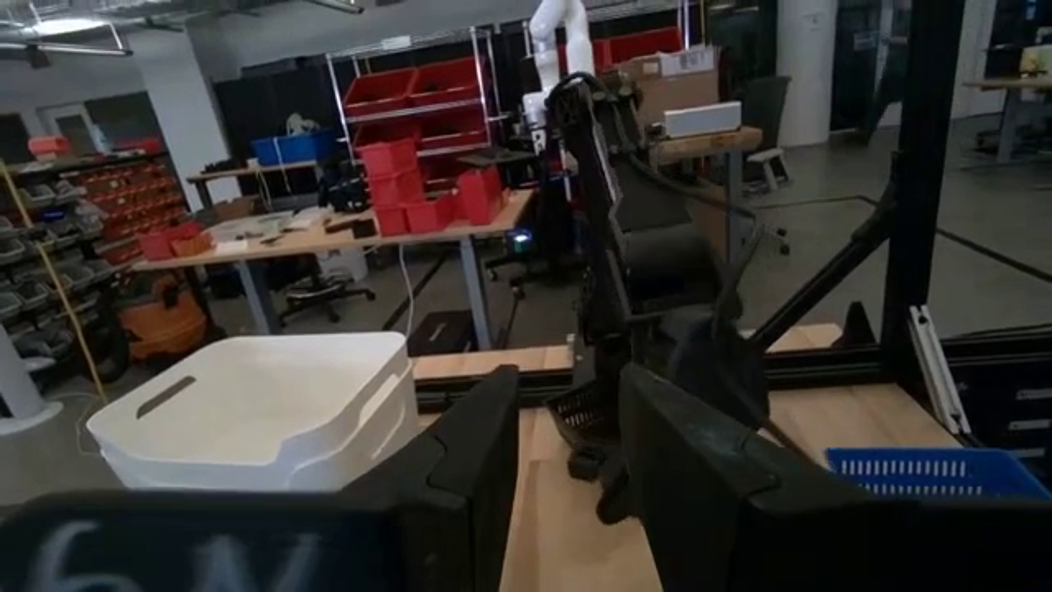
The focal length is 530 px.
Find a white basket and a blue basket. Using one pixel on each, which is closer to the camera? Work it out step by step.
White basket: pixel (275, 413), depth: about 47.8 cm
Blue basket: pixel (308, 147), depth: about 400.8 cm
Compare the depths: 47.8 < 400.8
Closer: white basket
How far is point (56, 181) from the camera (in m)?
3.38
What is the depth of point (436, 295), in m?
3.60
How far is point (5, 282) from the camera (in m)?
3.16
